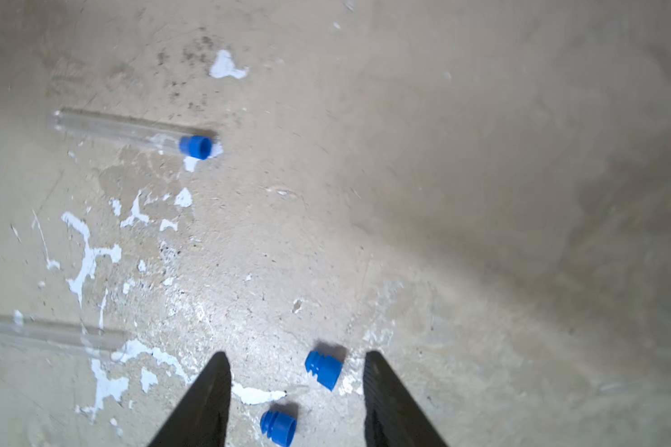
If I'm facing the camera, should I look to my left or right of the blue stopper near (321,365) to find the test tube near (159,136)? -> right
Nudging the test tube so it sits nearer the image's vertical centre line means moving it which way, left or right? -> right
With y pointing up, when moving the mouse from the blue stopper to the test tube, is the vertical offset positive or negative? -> positive
